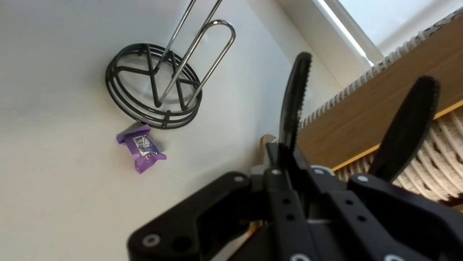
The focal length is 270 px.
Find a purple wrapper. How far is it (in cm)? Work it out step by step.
Location: (145, 152)
Opposite edges: (131, 130), (151, 165)
Size in the image = sqrt((151 - 131)^2 + (165 - 130)^2) = 40 px
Actual size ≈ 6.0 cm
Distance = focal length * actual size / size in the image = 270 * 6.0 / 40 = 40.5 cm
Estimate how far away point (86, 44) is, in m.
0.44
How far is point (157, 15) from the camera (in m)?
0.59
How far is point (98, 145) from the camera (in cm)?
36.6
